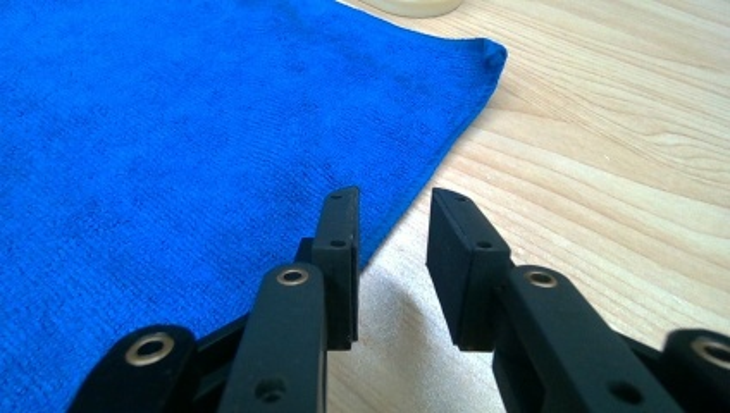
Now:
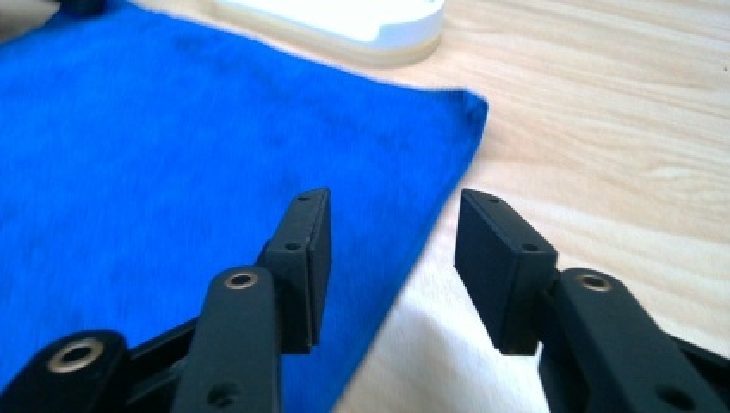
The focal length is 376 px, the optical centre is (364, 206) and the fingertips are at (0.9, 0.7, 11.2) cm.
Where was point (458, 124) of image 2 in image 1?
[474, 72]
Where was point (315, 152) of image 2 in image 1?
[334, 85]
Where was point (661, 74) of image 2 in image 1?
[675, 53]
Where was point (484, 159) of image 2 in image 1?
[496, 108]
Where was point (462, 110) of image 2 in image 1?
[480, 59]
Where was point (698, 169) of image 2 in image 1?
[697, 139]
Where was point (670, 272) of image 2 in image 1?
[659, 223]
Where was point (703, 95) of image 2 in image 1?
[712, 76]
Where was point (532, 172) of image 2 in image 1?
[541, 125]
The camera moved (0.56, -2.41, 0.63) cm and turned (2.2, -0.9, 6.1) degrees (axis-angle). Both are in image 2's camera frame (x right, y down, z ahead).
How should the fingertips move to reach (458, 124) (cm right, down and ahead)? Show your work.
In image 1: (474, 72)
Lens distortion: small
Corrected for the turn = (474, 72) rotated by (-2.2, 0.9, -6.1) degrees = (465, 76)
Parallax in y = 76 − 124 = -48 px
Pixels from centre = 76 − 206 = -130 px
Depth = (focal length × move down − pixels from centre × move ahead) / parallax = (376 × (-2.41) − (-130) × 0.63) / (-48) = (-906.16 − (-81.9)) / (-48) = -824.26 / (-48) = 17.2 cm
Right of the camera = (x − centre x) × depth / focal length = (458 − 364) × 17.2 / 376 = 4.3 cm
Down from the camera = (y − centre y) × depth / focal length = (124 − 206) × 17.2 / 376 = -3.8 cm
Offset = (right, down, depth) − fingertips = (4.3, -3.8, 17.2) − (0.9, 0.7, 11.2) = (3.4, -4.5, 6.0) cm
Between the fingers? no
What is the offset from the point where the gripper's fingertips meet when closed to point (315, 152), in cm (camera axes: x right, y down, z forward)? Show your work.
In image 1: (334, 85)
Lens distortion: small
Corrected for the turn = (334, 85) rotated by (-2.2, 0.9, -6.1) degrees = (328, 104)
Parallax in y = 104 − 152 = -48 px
Pixels from centre = 104 − 206 = -102 px
Depth = (focal length × move down − pixels from centre × move ahead) / parallax = (376 × (-2.41) − (-102) × 0.63) / (-48) = (-906.16 − (-64.26)) / (-48) = -841.9 / (-48) = 17.5 cm
Right of the camera = (x − centre x) × depth / focal length = (315 − 364) × 17.5 / 376 = -2.3 cm
Down from the camera = (y − centre y) × depth / focal length = (152 − 206) × 17.5 / 376 = -2.5 cm
Offset = (right, down, depth) − fingertips = (-2.3, -2.5, 17.5) − (0.9, 0.7, 11.2) = (-3.2, -3.2, 6.3) cm
Between the fingers? no
